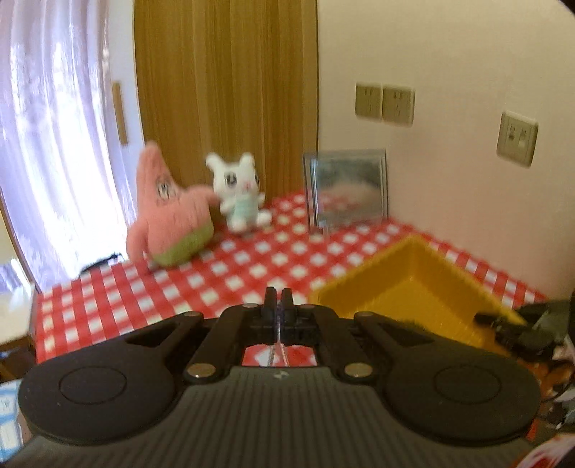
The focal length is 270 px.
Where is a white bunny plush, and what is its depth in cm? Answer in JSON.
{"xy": [236, 182], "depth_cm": 57.7}
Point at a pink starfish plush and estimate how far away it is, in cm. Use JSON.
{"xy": [172, 226], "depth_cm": 47.1}
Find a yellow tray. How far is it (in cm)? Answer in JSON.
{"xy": [408, 283], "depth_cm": 41.4}
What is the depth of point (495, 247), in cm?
45.7
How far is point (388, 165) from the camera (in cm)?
63.8
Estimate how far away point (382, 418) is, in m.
0.042
